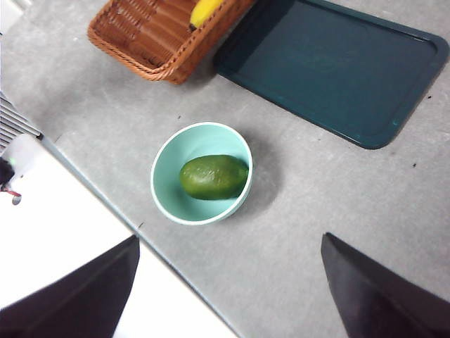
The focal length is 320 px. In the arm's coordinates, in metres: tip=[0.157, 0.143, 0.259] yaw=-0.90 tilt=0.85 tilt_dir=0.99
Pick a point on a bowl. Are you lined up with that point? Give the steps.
Bowl: pixel (168, 176)
Spot straight below the gripper: (305, 287)
Error right in the image ≈ -0.144 m
Error up in the image ≈ 0.123 m
Image right, in the arm's axes = (cos(yaw), sin(yaw)) = (cos(-0.90), sin(-0.90)) = (0.622, -0.783)
Image up, in the arm's axes = (-sin(yaw), cos(yaw)) = (0.783, 0.622)
Move = error right × image right + error up × image up = -0.144 × (0.622, -0.783) + 0.123 × (0.783, 0.622) = (0.007, 0.189) m
New position = tip + move = (0.157, 0.143) + (0.007, 0.189) = (0.164, 0.332) m
Length of the move = √(0.007² + 0.189²) = 0.189 m
Lined up (within 0.02 m)? 0.189 ≥ 0.02, so no
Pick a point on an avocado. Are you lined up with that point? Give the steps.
Avocado: pixel (213, 176)
Spot straight below the gripper: (305, 287)
Error right in the image ≈ -0.082 m
Error up in the image ≈ 0.111 m
Image right, in the arm's axes = (cos(yaw), sin(yaw)) = (cos(-0.90), sin(-0.90)) = (0.622, -0.783)
Image up, in the arm's axes = (-sin(yaw), cos(yaw)) = (0.783, 0.622)
Move = error right × image right + error up × image up = -0.082 × (0.622, -0.783) + 0.111 × (0.783, 0.622) = (0.036, 0.133) m
New position = tip + move = (0.157, 0.143) + (0.036, 0.133) = (0.193, 0.276) m
Length of the move = √(0.036² + 0.133²) = 0.138 m
Lined up (within 0.02 m)? 0.138 ≥ 0.02, so no
